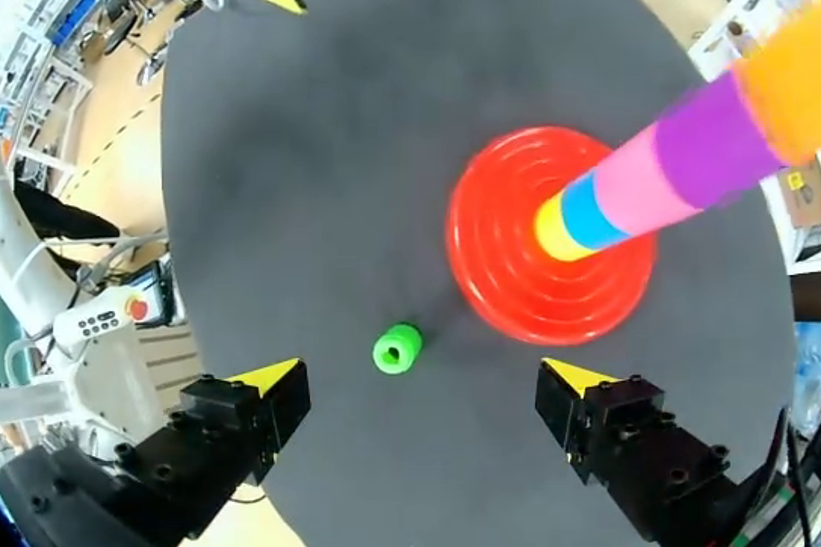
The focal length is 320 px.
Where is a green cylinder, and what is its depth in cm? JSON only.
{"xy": [399, 348], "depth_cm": 18.1}
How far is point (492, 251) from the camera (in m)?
0.21
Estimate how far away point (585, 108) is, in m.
0.25
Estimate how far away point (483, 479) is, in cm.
21.3
